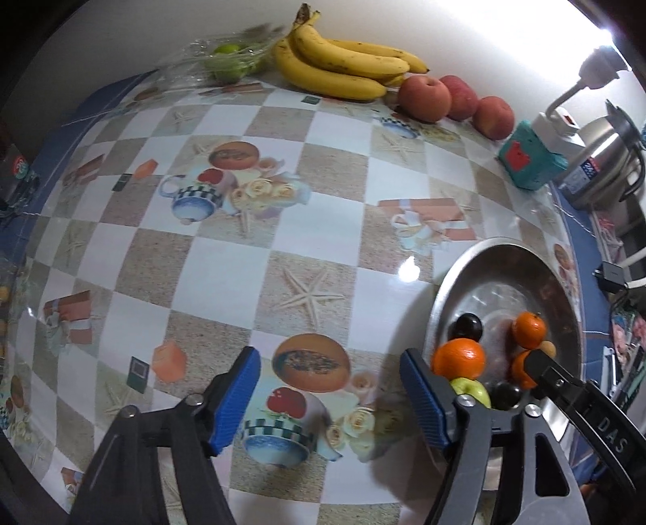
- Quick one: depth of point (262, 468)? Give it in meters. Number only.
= 0.135
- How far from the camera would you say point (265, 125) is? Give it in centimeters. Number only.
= 22.6
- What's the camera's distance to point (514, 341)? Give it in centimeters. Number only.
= 19.1
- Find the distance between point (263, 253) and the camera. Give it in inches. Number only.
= 7.3
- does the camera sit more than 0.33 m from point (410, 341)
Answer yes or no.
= no
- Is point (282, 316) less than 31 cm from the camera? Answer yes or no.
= yes
